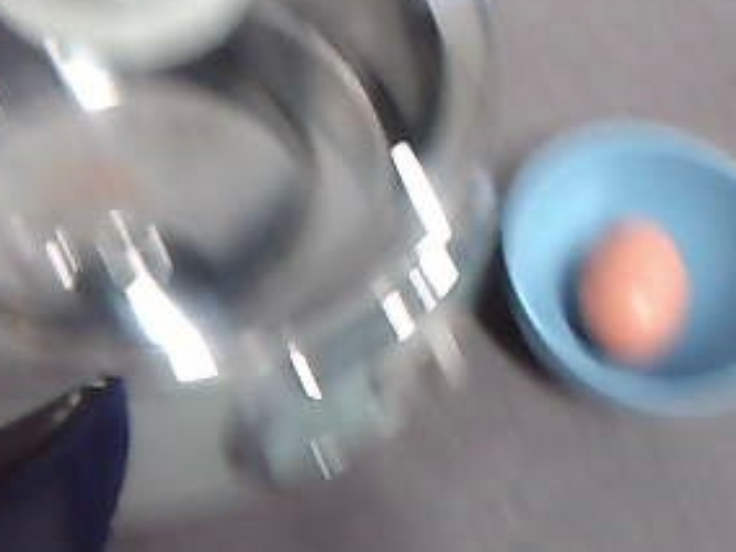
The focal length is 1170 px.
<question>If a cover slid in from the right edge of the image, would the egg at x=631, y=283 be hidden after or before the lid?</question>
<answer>before</answer>
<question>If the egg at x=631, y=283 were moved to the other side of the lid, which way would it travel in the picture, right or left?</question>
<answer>left</answer>
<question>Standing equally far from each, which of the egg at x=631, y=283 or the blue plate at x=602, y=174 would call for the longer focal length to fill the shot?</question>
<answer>the egg</answer>
